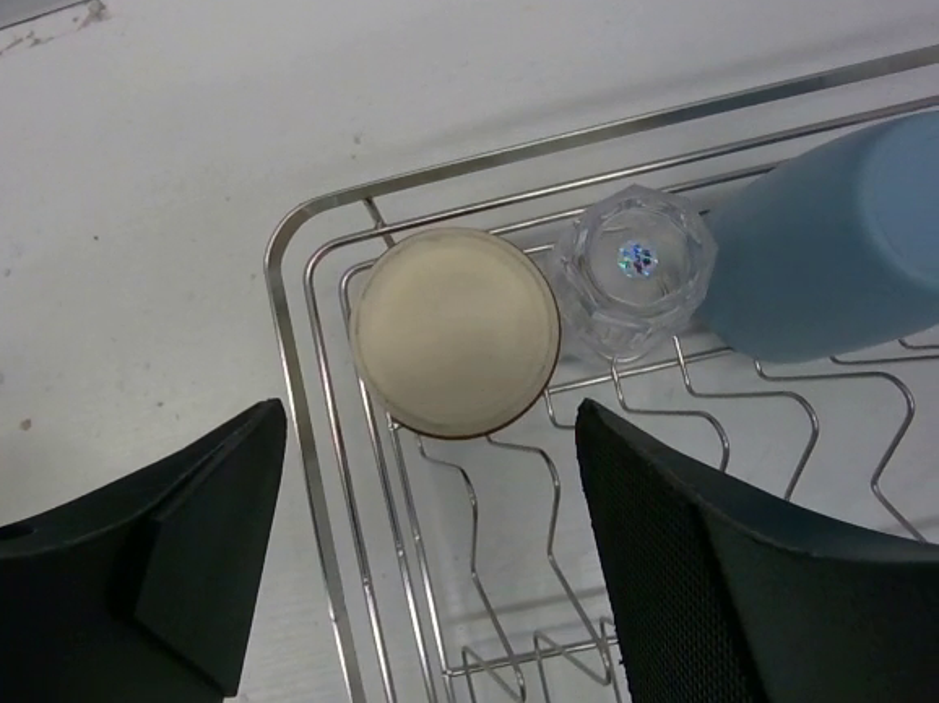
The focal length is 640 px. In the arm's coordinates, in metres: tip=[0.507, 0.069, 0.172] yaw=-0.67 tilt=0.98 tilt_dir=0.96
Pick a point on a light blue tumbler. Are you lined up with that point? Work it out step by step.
Light blue tumbler: at (826, 241)
Spot straight below the gripper: (441, 397)
Error right in the image ≈ 0.113 m
Error up in the image ≈ 0.045 m
Image right, in the arm's axes = (cos(yaw), sin(yaw)) = (cos(-0.67), sin(-0.67)) = (0.784, -0.621)
Image up, in the arm's axes = (-sin(yaw), cos(yaw)) = (0.621, 0.784)
Move = error right × image right + error up × image up = 0.113 × (0.784, -0.621) + 0.045 × (0.621, 0.784) = (0.117, -0.035) m
Goal = tip + move = (0.507, 0.069) + (0.117, -0.035) = (0.624, 0.034) m
Length of the move = √(0.117² + (-0.035)²) = 0.122 m
Lined up (within 0.02 m)? 0.122 ≥ 0.02, so no
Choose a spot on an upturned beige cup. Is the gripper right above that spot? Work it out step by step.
Upturned beige cup: at (455, 330)
Spot straight below the gripper: (441, 397)
Error right in the image ≈ 0.004 m
Error up in the image ≈ 0.020 m
Image right, in the arm's axes = (cos(yaw), sin(yaw)) = (cos(-0.67), sin(-0.67)) = (0.784, -0.621)
Image up, in the arm's axes = (-sin(yaw), cos(yaw)) = (0.621, 0.784)
Move = error right × image right + error up × image up = 0.004 × (0.784, -0.621) + 0.020 × (0.621, 0.784) = (0.016, 0.013) m
Goal = tip + move = (0.507, 0.069) + (0.016, 0.013) = (0.523, 0.082) m
Length of the move = √(0.016² + 0.013²) = 0.021 m
Lined up (within 0.02 m)? 0.021 ≥ 0.02, so no
